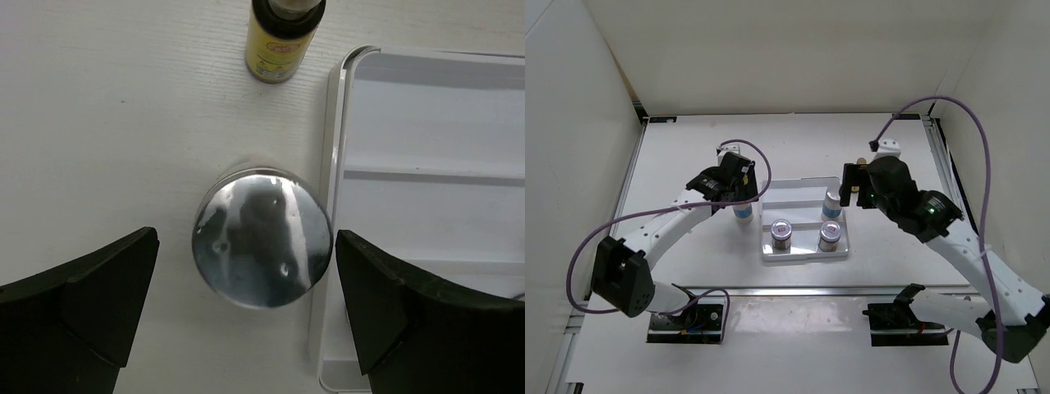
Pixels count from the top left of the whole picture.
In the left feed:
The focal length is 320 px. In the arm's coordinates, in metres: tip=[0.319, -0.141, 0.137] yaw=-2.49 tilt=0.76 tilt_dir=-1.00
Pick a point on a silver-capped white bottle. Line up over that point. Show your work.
Silver-capped white bottle: pixel (263, 246)
Going straight down, the gripper lands at: (244, 236)
Offset right in the picture ≈ 0.007 m
Offset up in the picture ≈ 0.001 m
Picture right, in the arm's axes = (cos(yaw), sin(yaw)) = (cos(-2.49), sin(-2.49)) = (-0.795, -0.606)
Picture up, in the arm's axes = (-sin(yaw), cos(yaw)) = (0.606, -0.795)
Move = offset right × picture right + offset up × picture up = 0.007 × (-0.795, -0.606) + 0.001 × (0.606, -0.795) = (-0.005, -0.005) m
Goal = tip + move = (0.319, -0.141) + (-0.005, -0.005) = (0.314, -0.146) m
Length of the move = √((-0.005)² + (-0.005)²) = 0.007 m
Lined up before the move (within 0.02 m)? 0.007 < 0.02, so yes
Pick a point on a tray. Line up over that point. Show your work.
Tray: pixel (426, 106)
Going straight down, the gripper lands at: (244, 236)
Offset right in the picture ≈ 0.152 m
Offset up in the picture ≈ 0.078 m
Picture right, in the arm's axes = (cos(yaw), sin(yaw)) = (cos(-2.49), sin(-2.49)) = (-0.795, -0.606)
Picture up, in the arm's axes = (-sin(yaw), cos(yaw)) = (0.606, -0.795)
Move = offset right × picture right + offset up × picture up = 0.152 × (-0.795, -0.606) + 0.078 × (0.606, -0.795) = (-0.074, -0.154) m
Goal = tip + move = (0.319, -0.141) + (-0.074, -0.154) = (0.245, -0.295) m
Length of the move = √((-0.074)² + (-0.154)²) = 0.171 m
Lined up before the move (within 0.02 m)? 0.171 ≥ 0.02, so no
